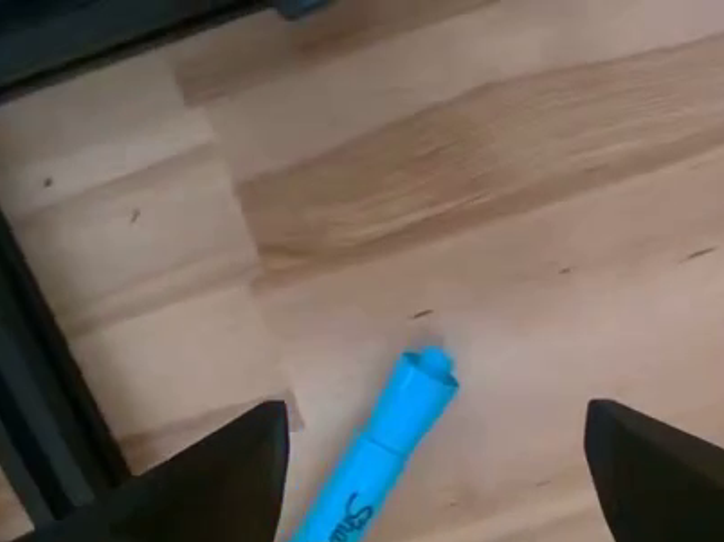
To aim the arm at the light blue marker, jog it 2.1 centimeters to the left and 4.4 centimeters down.
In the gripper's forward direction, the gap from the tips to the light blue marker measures 3.3 centimeters.
